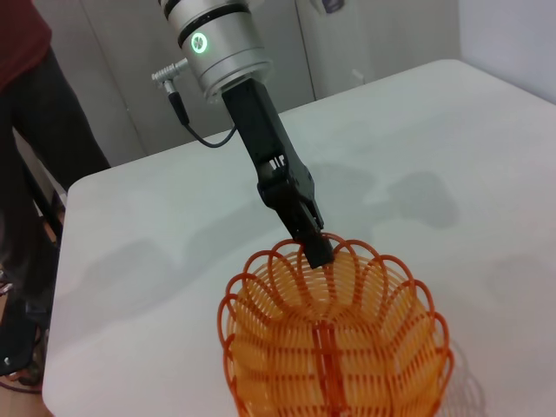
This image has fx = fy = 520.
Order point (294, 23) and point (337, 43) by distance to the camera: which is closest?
point (337, 43)

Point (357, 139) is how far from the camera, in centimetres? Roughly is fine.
67cm

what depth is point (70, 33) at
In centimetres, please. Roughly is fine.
169cm

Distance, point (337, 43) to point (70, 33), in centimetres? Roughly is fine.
85cm

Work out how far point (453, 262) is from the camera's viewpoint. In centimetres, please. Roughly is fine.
46cm

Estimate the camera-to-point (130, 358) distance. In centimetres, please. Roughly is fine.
44cm

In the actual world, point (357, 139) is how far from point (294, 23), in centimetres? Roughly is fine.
127cm

